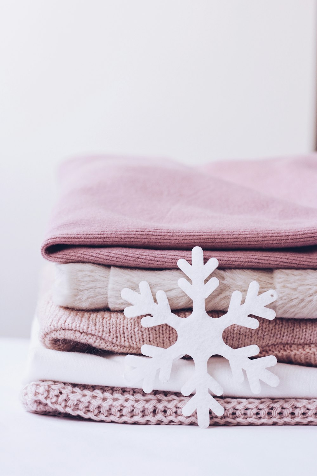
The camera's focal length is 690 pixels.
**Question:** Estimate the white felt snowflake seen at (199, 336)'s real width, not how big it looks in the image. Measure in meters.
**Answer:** 0.097

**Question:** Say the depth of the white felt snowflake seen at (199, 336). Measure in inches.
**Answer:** 17.1

